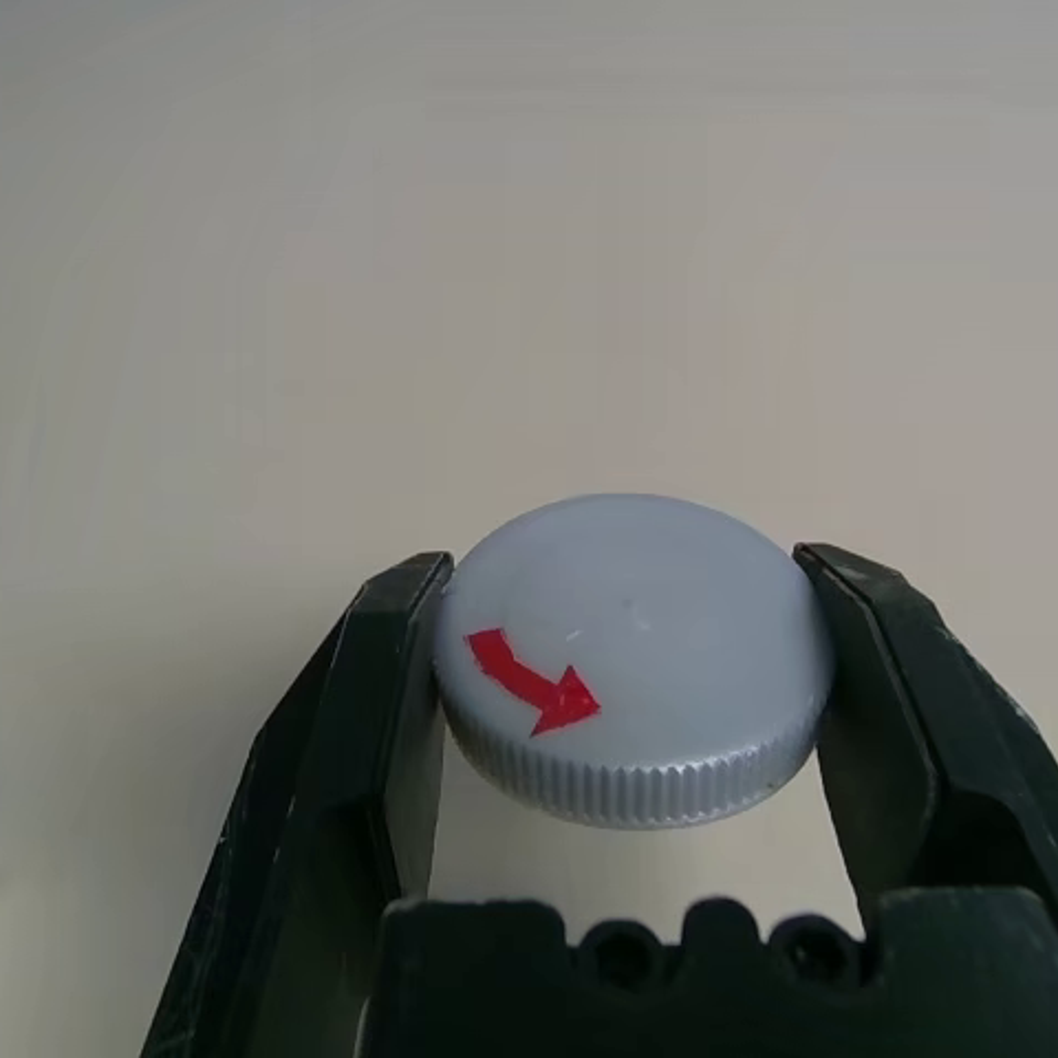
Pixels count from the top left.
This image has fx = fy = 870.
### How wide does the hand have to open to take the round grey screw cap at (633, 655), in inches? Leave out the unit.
1.9

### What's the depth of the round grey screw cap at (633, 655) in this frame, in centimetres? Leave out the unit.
10.1

